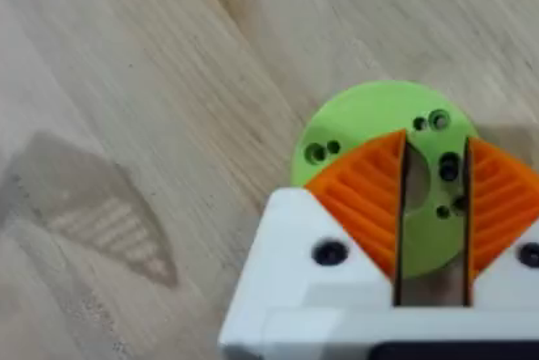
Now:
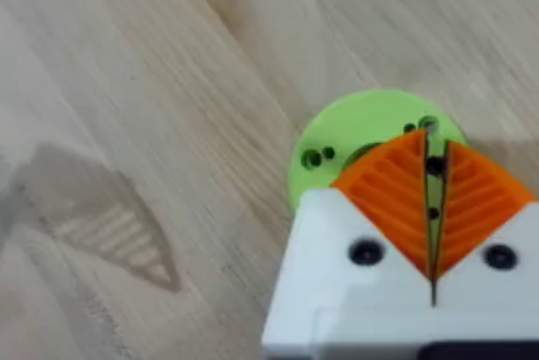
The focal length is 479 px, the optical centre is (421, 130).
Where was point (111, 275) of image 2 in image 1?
[108, 270]
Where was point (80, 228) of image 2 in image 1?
[76, 221]
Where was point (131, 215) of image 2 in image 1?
[128, 208]
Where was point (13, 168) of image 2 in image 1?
[8, 158]
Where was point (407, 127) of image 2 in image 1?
[416, 121]
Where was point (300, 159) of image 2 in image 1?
[303, 152]
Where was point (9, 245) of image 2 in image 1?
[4, 237]
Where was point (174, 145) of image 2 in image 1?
[173, 137]
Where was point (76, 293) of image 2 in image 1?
[72, 289]
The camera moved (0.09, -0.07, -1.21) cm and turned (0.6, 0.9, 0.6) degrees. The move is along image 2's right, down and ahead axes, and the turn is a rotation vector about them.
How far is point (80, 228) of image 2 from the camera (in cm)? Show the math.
In image 1: (76, 221)
Lens distortion: small
Without the rotation = (76, 221) rotated by (-0.6, -0.9, -0.6) degrees = (65, 231)
Shift in x = 65 - 80 = -15 px
Pixels from centre = 65 - 421 = -356 px
Depth = (focal length · move right - pixels from centre · move ahead) / shift = (479 · 0.09 - (-356) · (-1.21)) / (-15) = (43.11 - 430.76) / (-15) = -387.65 / (-15) = 25.8 cm
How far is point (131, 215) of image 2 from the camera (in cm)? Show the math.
In image 1: (128, 208)
Lens distortion: small
Without the rotation = (128, 208) rotated by (-0.6, -0.9, -0.6) degrees = (118, 217)
Shift in x = 118 - 131 = -13 px
Pixels from centre = 118 - 421 = -303 px
Depth = (focal length · move right - pixels from centre · move ahead) / shift = (479 · 0.09 - (-303) · (-1.21)) / (-13) = (43.11 - 366.63) / (-13) = -323.52 / (-13) = 24.9 cm
